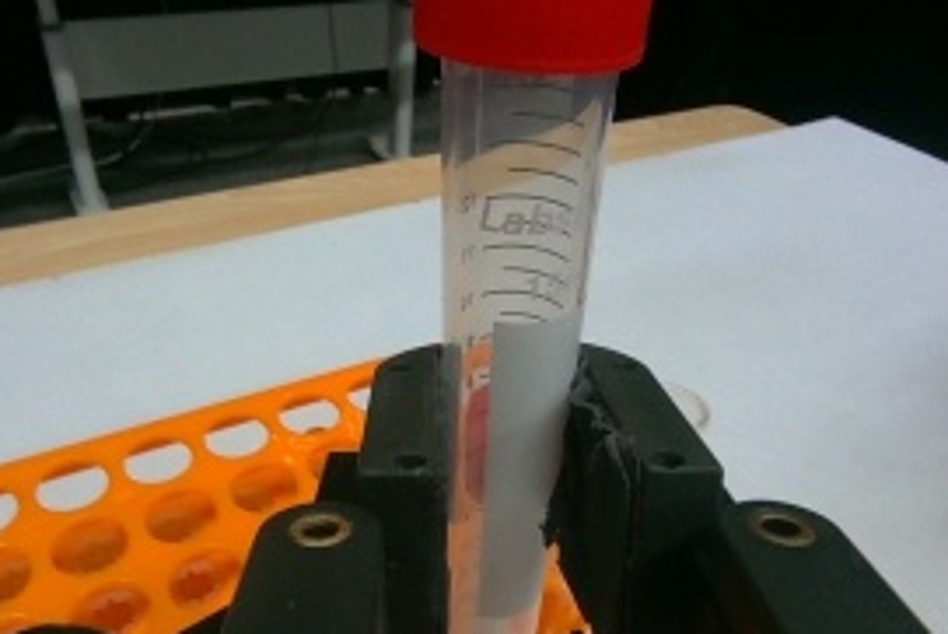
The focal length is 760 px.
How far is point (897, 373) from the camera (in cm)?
35.3
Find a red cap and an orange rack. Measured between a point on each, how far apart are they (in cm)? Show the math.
Red cap: pixel (529, 19), depth ≈ 5.8 cm
Orange rack: pixel (92, 534), depth ≈ 19.4 cm
Difference across the image ≈ 11.6 cm
Depth difference = 19.4 − 5.8 = 13.6 cm
Total distance = √(difference across the image² + depth difference²) = √(11.6² + 13.6²) = 17.9 cm
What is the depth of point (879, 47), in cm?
105.8
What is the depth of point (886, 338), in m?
0.38
